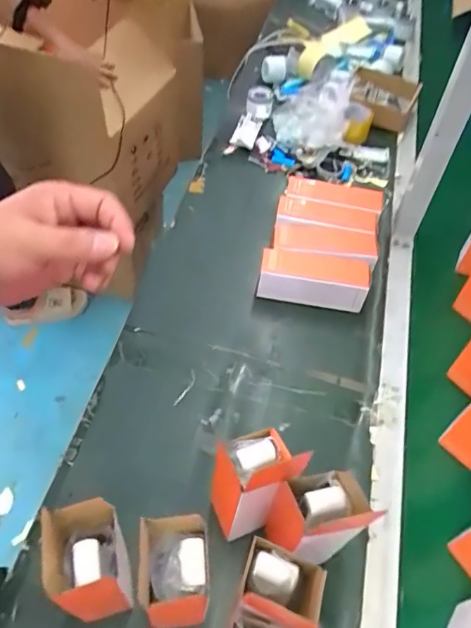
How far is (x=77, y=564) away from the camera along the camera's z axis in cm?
45.5

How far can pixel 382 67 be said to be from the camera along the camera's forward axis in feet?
4.503

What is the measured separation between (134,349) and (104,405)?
0.108 meters

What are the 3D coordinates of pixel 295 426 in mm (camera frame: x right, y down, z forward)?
(87, 163, 758)

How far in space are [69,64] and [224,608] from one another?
1.231 m

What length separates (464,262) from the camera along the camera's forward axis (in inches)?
36.31

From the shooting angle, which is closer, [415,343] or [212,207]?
[415,343]

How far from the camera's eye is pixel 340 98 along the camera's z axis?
1.089m

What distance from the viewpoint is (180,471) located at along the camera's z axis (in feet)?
2.287

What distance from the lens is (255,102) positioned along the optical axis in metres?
1.182

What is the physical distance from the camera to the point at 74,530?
0.504 meters

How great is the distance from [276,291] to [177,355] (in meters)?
0.200

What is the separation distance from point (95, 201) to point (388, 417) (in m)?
0.551

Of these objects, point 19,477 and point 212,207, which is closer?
point 212,207

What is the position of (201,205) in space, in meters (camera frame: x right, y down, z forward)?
(-0.076, -0.239, 1.132)

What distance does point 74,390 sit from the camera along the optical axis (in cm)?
161.0

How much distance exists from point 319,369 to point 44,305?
3.762 ft

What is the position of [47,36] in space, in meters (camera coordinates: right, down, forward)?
(-0.462, -0.682, 1.252)

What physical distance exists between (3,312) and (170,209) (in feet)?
2.328

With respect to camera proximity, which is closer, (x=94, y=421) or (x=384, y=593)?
(x=384, y=593)

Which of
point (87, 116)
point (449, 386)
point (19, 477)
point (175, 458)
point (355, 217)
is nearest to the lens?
point (175, 458)

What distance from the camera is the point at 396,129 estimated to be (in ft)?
3.965

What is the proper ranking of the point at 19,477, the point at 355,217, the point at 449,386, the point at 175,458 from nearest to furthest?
the point at 175,458
the point at 449,386
the point at 355,217
the point at 19,477
